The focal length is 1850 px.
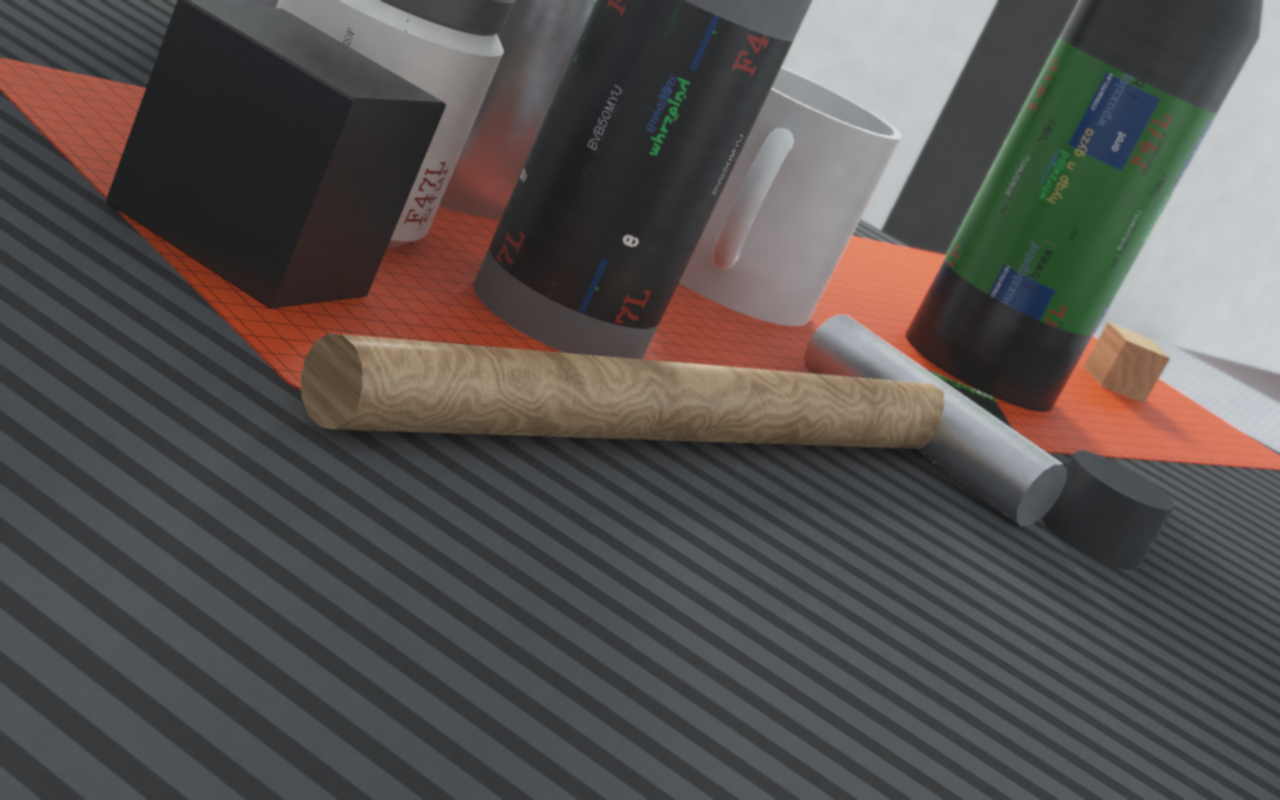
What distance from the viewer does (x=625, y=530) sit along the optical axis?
508 millimetres

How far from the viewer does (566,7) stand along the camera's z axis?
0.696 metres

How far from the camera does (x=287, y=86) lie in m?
0.528

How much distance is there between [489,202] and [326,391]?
261mm

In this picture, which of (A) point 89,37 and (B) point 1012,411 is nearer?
(A) point 89,37

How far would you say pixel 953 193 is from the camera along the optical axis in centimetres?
296.1

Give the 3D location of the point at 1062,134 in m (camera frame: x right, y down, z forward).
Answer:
(0.181, -0.114, 0.791)

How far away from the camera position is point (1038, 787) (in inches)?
18.62

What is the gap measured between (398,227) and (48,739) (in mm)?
334

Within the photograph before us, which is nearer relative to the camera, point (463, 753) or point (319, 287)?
point (463, 753)

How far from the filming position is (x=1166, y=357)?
36.96 inches

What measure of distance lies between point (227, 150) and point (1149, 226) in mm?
437

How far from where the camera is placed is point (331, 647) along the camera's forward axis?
0.385m

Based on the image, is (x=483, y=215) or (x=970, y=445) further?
(x=483, y=215)

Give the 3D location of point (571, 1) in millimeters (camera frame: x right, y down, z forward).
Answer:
(-26, -150, 696)

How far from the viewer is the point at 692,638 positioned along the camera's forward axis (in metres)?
0.464

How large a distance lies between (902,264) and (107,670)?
71.4cm

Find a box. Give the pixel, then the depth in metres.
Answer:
(273,153), 0.533 metres

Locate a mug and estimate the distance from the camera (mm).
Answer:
(791,202), 750 mm
